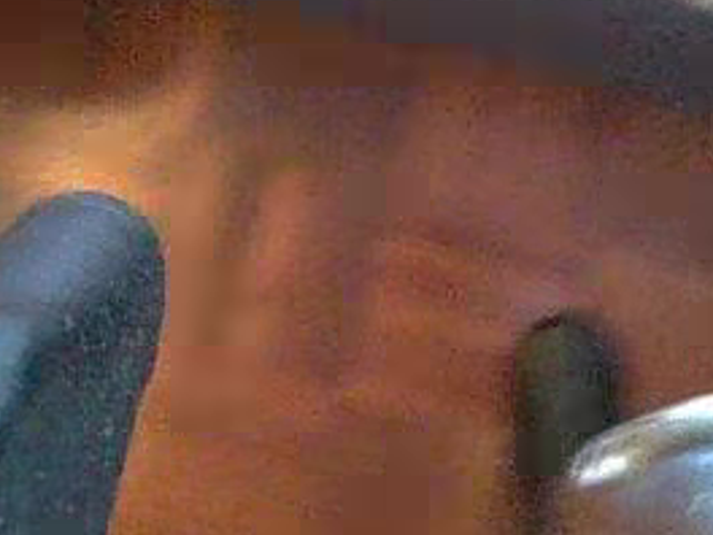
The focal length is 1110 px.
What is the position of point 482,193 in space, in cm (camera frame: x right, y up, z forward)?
(7.6, 4.6, 66.4)

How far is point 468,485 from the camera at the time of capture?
2.188 feet

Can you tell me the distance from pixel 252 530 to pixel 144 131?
0.835 ft

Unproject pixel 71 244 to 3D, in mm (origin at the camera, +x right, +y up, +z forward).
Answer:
(-23, 2, 90)

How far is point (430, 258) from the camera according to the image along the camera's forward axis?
666 mm

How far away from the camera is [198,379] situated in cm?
67.4

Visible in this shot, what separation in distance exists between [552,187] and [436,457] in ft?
0.59

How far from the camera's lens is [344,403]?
0.67m

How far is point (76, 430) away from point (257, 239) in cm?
59.5

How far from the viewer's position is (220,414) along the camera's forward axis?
673 millimetres

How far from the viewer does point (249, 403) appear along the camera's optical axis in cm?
67.2

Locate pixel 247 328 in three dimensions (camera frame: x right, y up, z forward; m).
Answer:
(-0.068, -0.037, 0.672)

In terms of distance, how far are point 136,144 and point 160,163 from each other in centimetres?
1.9

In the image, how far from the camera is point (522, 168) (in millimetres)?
662

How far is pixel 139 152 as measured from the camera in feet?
2.22

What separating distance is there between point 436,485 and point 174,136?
0.27 metres

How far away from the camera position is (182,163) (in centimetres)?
67.4
